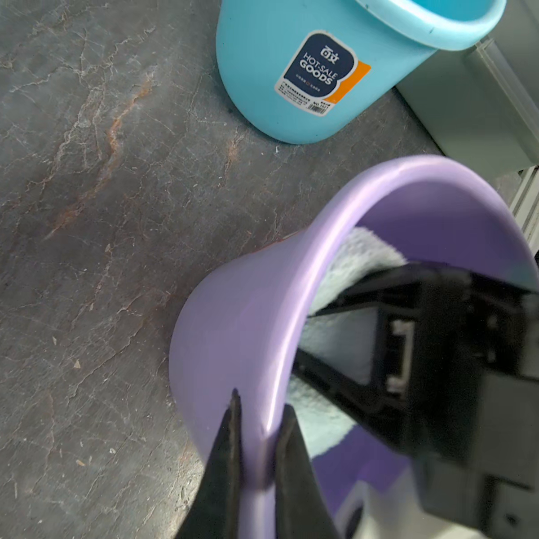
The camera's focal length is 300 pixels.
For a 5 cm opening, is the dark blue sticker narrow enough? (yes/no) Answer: yes
